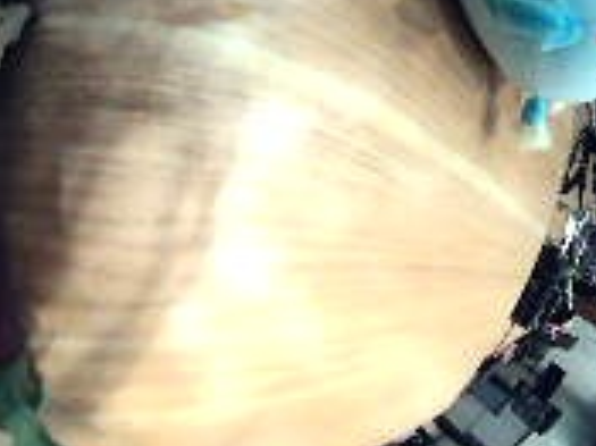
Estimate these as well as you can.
shallower of the spot at pixel (427, 369) and the spot at pixel (114, 250) ... spot at pixel (114, 250)
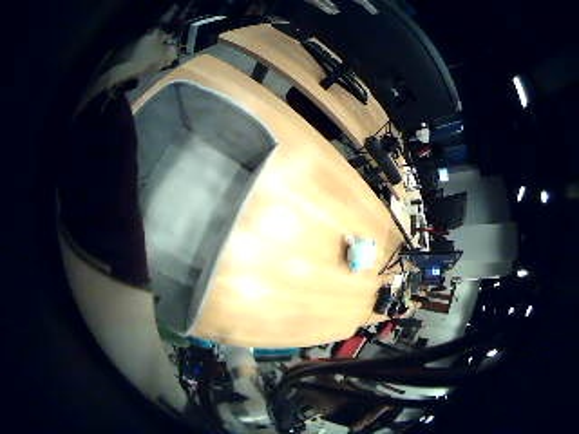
shallower of the spot at pixel (286, 165) and the spot at pixel (384, 172) ... spot at pixel (286, 165)
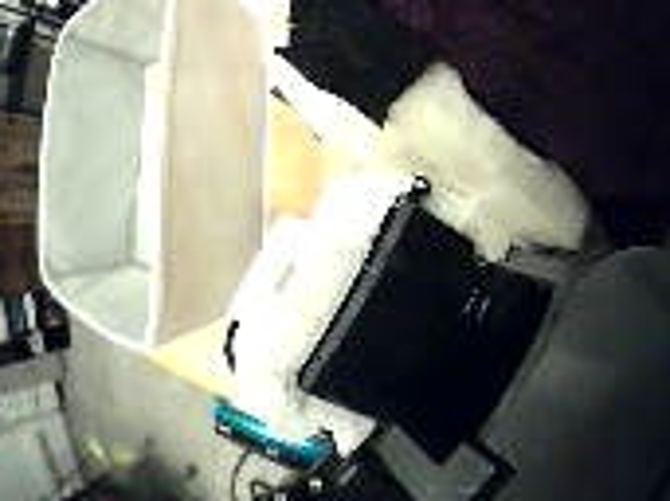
shallower of the spot at pixel (190, 322) and the spot at pixel (193, 52) ... spot at pixel (193, 52)
